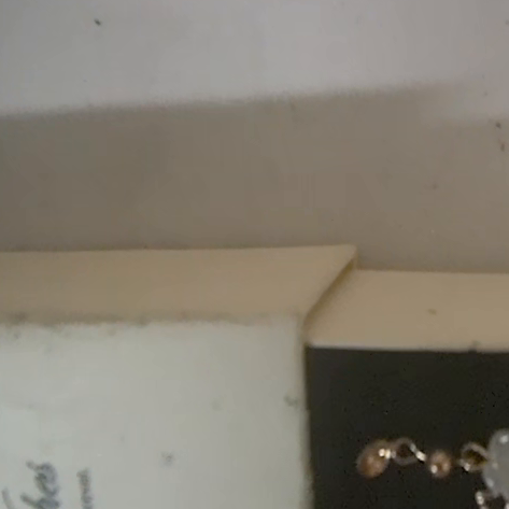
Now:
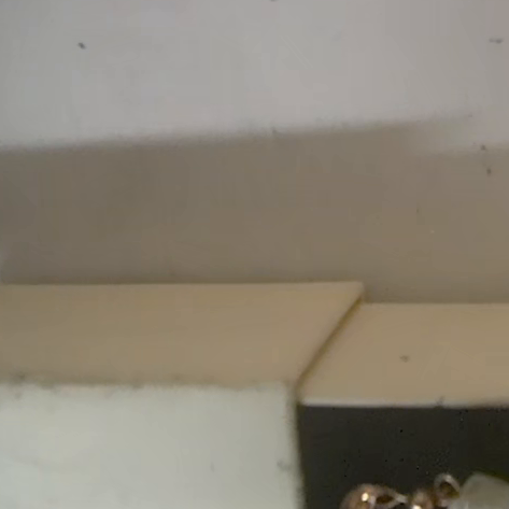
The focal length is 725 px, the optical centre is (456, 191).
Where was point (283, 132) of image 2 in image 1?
[299, 105]
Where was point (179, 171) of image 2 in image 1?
[190, 144]
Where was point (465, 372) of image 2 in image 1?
[495, 324]
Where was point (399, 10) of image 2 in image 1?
out of view
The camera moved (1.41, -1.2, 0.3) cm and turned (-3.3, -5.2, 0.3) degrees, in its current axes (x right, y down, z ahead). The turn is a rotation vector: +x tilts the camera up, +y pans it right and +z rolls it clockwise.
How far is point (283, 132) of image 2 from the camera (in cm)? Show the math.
Same point in image 1: (299, 105)
Lens distortion: small, but non-square pixels can throw off triangulation
Depth ≈ 12.8 cm
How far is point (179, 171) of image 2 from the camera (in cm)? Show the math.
Same point in image 1: (190, 144)
Lens distortion: small
Without the rotation = (190, 144) rotated by (3.3, 5.2, -0.3) degrees = (261, 105)
Disparity in x = 261 - 179 = 82 px
Pixels from centre = 261 - 456 = -195 px
Depth = (focal length * move right - pixels from centre * move ahead) / disparity = (725 * 1.41 - (-195) * 0.3) / 82 = (1022.25 - (-58.5)) / 82 = 1080.75 / 82 = 13.2 cm
